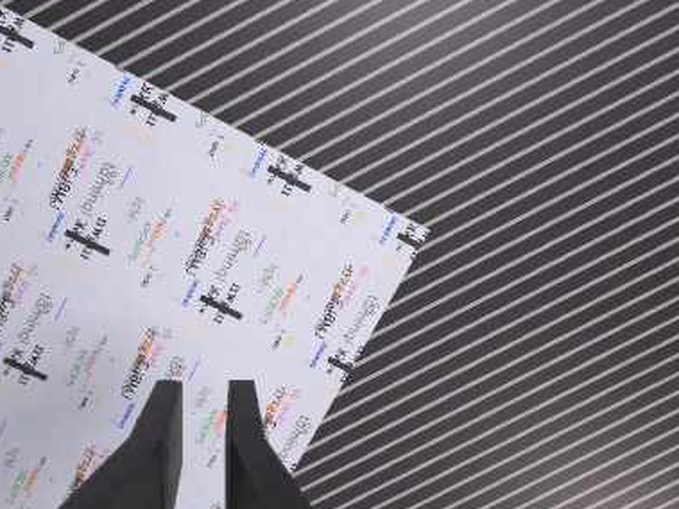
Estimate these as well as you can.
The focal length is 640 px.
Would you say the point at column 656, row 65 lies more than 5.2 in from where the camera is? yes
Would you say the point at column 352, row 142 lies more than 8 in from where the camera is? yes
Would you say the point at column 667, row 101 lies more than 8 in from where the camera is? yes
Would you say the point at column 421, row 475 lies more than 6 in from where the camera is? yes
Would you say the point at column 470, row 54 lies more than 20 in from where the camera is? no
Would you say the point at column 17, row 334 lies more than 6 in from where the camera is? yes
